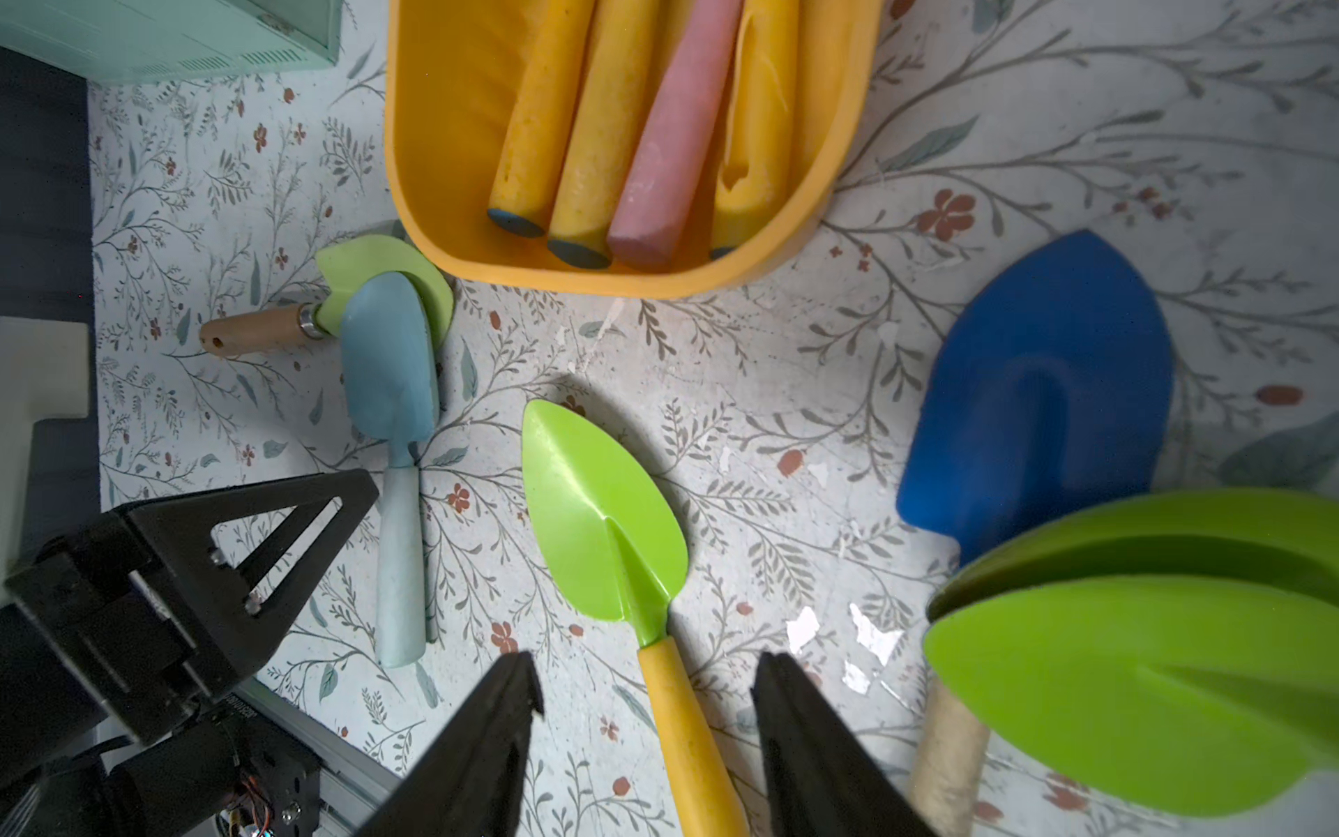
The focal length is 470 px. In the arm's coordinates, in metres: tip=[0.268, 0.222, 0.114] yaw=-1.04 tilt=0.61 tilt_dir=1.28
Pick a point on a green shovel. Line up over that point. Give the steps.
Green shovel: pixel (601, 521)
Spot straight below the gripper: (764, 536)
Offset right in the picture ≈ -0.075 m
Offset up in the picture ≈ -0.001 m
Picture right, in the arm's axes = (cos(yaw), sin(yaw)) = (cos(-1.04), sin(-1.04)) = (0.506, -0.862)
Picture up, in the arm's axes = (-sin(yaw), cos(yaw)) = (0.862, 0.506)
Move = offset right × picture right + offset up × picture up = -0.075 × (0.506, -0.862) + (-0.001) × (0.862, 0.506) = (-0.039, 0.064) m
Target = tip + move = (0.268, 0.222) + (-0.039, 0.064) = (0.229, 0.286) m
Length of the move = √((-0.039)² + 0.064²) = 0.075 m
Lined up before moving (within 0.02 m)? 0.075 ≥ 0.02, so no
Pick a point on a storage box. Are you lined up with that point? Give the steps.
Storage box: pixel (441, 144)
Spot straight below the gripper: (764, 536)
Offset right in the picture ≈ -0.122 m
Offset up in the picture ≈ 0.149 m
Picture right, in the arm's axes = (cos(yaw), sin(yaw)) = (cos(-1.04), sin(-1.04)) = (0.506, -0.862)
Picture up, in the arm's axes = (-sin(yaw), cos(yaw)) = (0.862, 0.506)
Move = offset right × picture right + offset up × picture up = -0.122 × (0.506, -0.862) + 0.149 × (0.862, 0.506) = (0.067, 0.181) m
Target = tip + move = (0.268, 0.222) + (0.067, 0.181) = (0.335, 0.403) m
Length of the move = √(0.067² + 0.181²) = 0.193 m
Lined up (within 0.02 m)? 0.193 ≥ 0.02, so no
